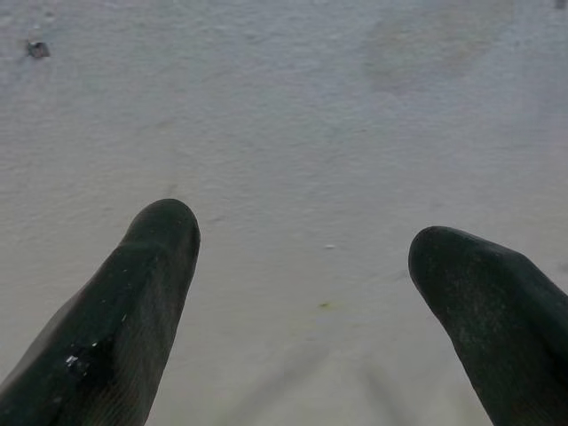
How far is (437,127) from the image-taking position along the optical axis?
218 millimetres

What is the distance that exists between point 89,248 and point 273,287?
4.91 inches

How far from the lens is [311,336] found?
1.014ft

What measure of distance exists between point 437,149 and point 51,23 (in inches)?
8.42

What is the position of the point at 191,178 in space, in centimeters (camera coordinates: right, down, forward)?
(-5.2, -1.9, 19.9)

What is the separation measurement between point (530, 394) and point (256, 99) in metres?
0.161

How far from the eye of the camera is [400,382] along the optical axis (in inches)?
15.44

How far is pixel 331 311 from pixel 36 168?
22.7 centimetres

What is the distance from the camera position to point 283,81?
18.1cm

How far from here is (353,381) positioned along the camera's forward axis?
368 mm

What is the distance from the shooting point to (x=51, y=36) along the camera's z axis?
14.9 cm

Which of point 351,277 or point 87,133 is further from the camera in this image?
point 351,277

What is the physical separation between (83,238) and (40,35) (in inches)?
4.19

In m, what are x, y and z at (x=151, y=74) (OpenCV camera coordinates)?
(-0.062, -0.064, 0.164)

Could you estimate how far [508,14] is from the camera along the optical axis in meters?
0.189

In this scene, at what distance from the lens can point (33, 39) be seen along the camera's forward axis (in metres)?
0.149

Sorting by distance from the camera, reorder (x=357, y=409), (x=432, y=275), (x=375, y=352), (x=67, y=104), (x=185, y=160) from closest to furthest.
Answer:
(x=432, y=275), (x=67, y=104), (x=185, y=160), (x=375, y=352), (x=357, y=409)

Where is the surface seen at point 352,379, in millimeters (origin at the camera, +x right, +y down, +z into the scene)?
(70, 172, 365)

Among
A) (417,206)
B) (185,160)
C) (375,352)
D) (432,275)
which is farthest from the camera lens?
(375,352)

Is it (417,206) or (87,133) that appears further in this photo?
(417,206)

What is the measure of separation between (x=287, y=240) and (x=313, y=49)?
0.121 meters

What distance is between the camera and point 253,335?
0.289 metres

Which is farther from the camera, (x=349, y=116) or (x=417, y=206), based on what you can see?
(x=417, y=206)
